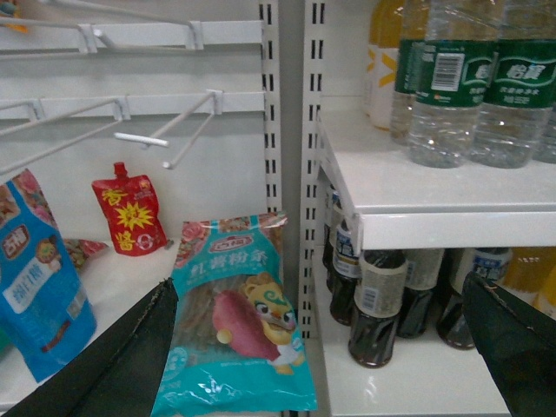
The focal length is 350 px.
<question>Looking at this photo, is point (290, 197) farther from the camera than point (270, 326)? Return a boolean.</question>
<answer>True</answer>
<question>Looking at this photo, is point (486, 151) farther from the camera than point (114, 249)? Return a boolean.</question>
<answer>False</answer>
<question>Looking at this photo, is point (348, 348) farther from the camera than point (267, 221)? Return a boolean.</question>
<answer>False</answer>
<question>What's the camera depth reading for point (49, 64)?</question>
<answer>Around 20.4 inches</answer>
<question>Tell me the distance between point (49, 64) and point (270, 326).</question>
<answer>Around 19.8 inches</answer>
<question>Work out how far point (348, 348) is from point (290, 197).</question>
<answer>Around 12.3 inches</answer>
